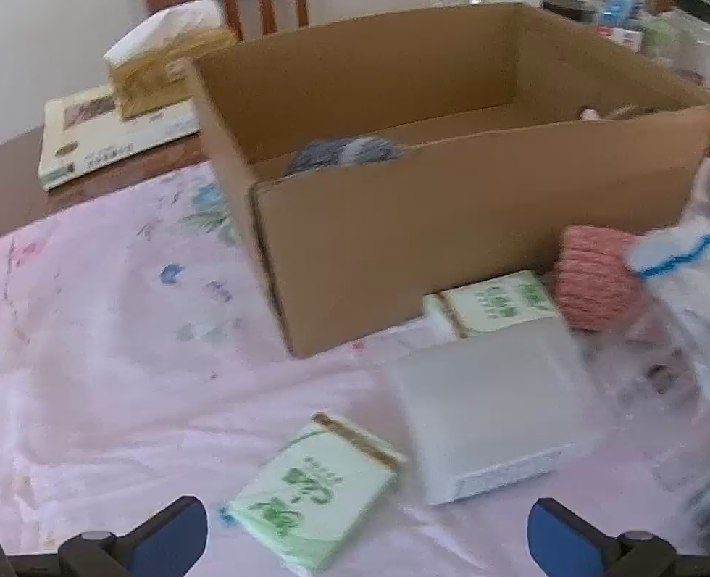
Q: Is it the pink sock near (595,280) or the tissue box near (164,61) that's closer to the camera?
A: the pink sock
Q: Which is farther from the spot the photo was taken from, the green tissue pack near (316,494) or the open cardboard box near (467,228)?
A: the open cardboard box
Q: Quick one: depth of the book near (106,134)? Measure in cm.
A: ~48.1 cm
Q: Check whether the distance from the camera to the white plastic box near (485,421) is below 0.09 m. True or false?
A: false
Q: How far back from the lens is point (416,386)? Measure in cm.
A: ~21.4 cm
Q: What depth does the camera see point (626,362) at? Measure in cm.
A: ~24.8 cm
